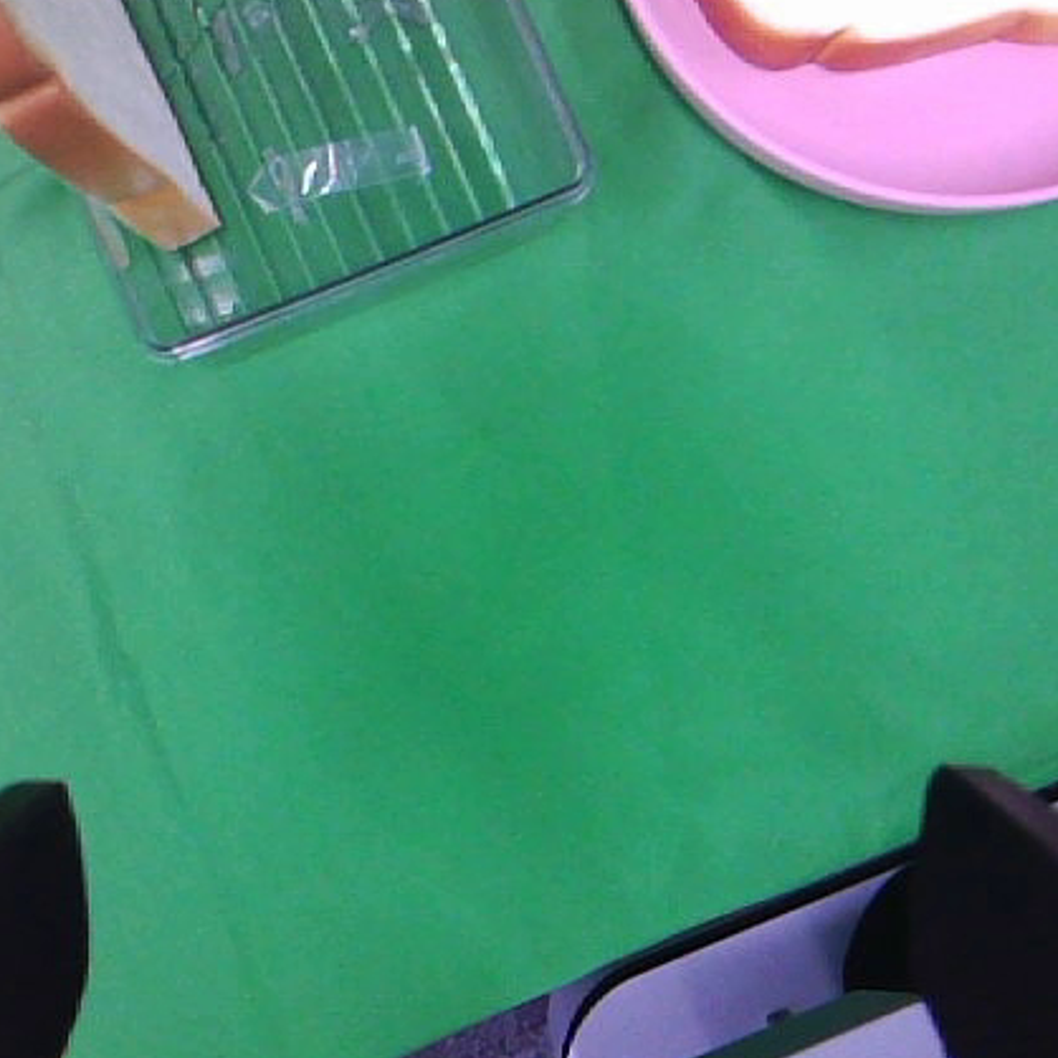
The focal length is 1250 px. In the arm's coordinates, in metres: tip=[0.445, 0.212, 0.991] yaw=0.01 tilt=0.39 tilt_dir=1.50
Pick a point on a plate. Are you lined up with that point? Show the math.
Plate: pixel (988, 127)
Spot straight below the gripper: (448, 663)
Error right in the image: about 0.166 m
Error up in the image: about 0.168 m
Image right, in the arm's axes = (cos(yaw), sin(yaw)) = (cos(0.01), sin(0.01)) = (1.000, 0.010)
Image up, in the arm's axes = (-sin(yaw), cos(yaw)) = (-0.010, 1.000)
Move = error right * image right + error up * image up = 0.166 * (1.000, 0.010) + 0.168 * (-0.010, 1.000) = (0.164, 0.170) m
Goal = tip + move = (0.445, 0.212) + (0.164, 0.170) = (0.609, 0.382) m
Distance to move = sqrt(0.164^2 + 0.170^2) = 0.236 m
Lined up (within 0.02 m)? 0.236 >= 0.02, so no
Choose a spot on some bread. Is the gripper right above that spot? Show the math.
Bread: pixel (846, 26)
Spot straight below the gripper: (448, 663)
Error right in the image: about 0.115 m
Error up in the image: about 0.191 m
Image right, in the arm's axes = (cos(yaw), sin(yaw)) = (cos(0.01), sin(0.01)) = (1.000, 0.010)
Image up, in the arm's axes = (-sin(yaw), cos(yaw)) = (-0.010, 1.000)
Move = error right * image right + error up * image up = 0.115 * (1.000, 0.010) + 0.191 * (-0.010, 1.000) = (0.113, 0.192) m
Goal = tip + move = (0.445, 0.212) + (0.113, 0.192) = (0.558, 0.404) m
Distance to move = sqrt(0.113^2 + 0.192^2) = 0.223 m
Lined up (within 0.02 m)? 0.223 >= 0.02, so no
